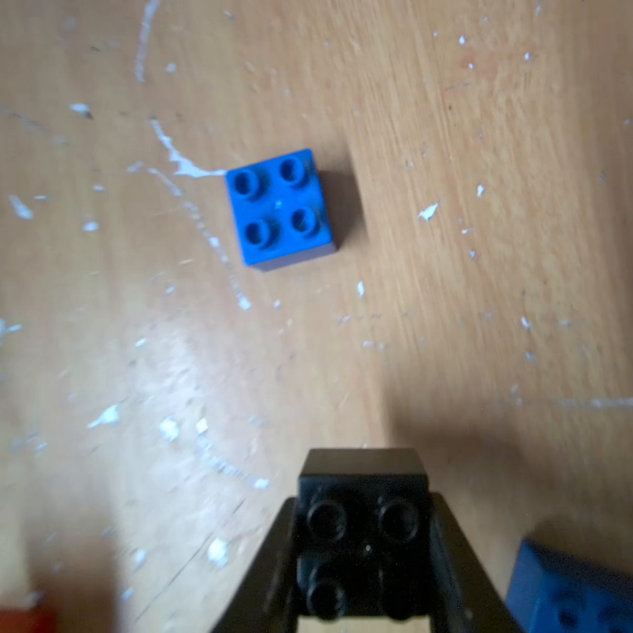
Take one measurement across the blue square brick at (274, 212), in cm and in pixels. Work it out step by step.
Actual size ≈ 3.0 cm
Opposite edges: (235, 222), (324, 200)
Size in pixels = √((324 − 235)² + (222 − 200)²) = 92 px
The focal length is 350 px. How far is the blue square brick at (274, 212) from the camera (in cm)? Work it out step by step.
Depth = focal length × actual size ÷ size in pixels = 350 × 3.0 ÷ 92 = 11.4 cm
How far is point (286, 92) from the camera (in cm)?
13.7
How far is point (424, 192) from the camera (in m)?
0.133
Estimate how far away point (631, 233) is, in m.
0.129
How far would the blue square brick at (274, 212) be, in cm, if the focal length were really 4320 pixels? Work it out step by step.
Depth = focal length × actual size ÷ size in pixels = 4320 × 3.0 ÷ 92 = 140.9 cm
